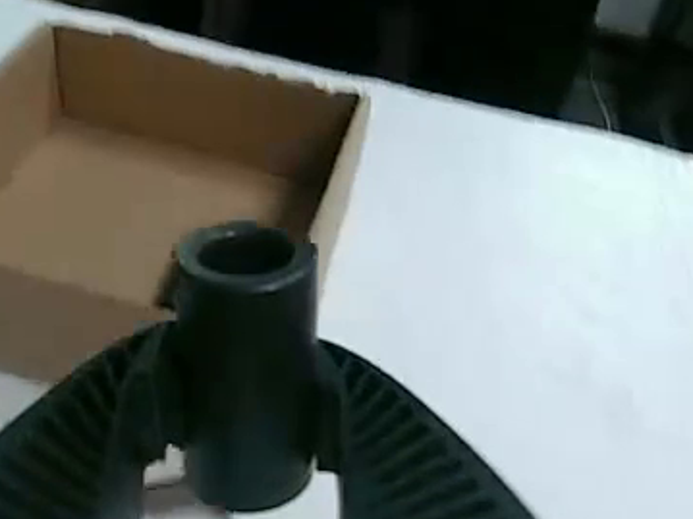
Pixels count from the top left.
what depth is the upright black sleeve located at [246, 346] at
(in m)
0.121
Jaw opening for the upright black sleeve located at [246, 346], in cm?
2.2
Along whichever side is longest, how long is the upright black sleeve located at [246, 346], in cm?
4.5
